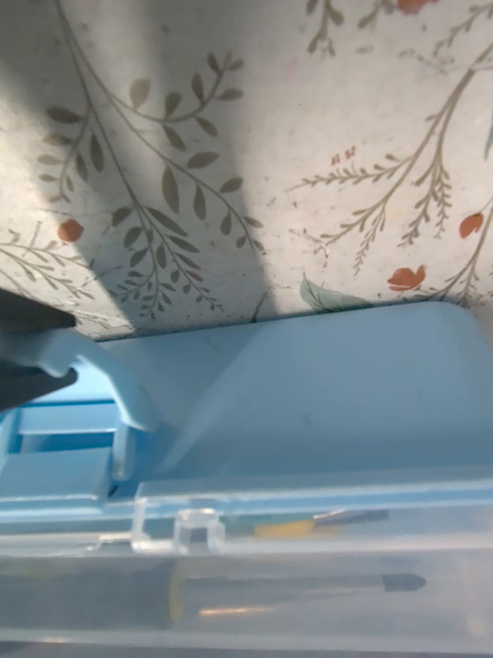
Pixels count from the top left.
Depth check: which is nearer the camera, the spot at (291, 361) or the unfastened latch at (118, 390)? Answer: The unfastened latch at (118, 390), it seems.
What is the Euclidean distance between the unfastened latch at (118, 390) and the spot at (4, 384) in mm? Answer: That's roughly 30mm.
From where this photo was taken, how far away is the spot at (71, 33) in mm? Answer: The spot at (71, 33) sits about 83mm away.
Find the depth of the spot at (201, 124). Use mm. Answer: It's roughly 95mm from the lens.
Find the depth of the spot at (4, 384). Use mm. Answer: 71mm from the camera.
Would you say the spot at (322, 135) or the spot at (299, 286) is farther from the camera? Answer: My answer is the spot at (299, 286).
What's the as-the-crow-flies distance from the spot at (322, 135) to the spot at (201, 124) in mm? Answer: That's roughly 29mm.
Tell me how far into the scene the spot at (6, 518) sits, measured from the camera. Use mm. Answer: Its depth is about 103mm.
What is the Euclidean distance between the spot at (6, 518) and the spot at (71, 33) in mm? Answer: Estimated: 121mm.
